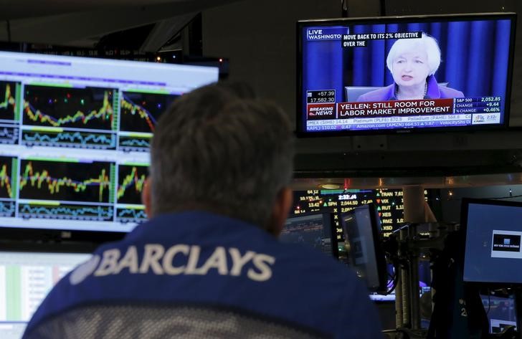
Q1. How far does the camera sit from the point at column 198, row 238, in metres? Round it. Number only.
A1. 1.88

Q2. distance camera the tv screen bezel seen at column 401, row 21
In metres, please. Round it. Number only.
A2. 3.91

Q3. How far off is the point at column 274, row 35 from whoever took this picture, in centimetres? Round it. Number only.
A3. 432

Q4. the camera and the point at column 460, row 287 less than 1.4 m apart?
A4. No

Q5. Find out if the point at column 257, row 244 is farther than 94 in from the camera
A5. No

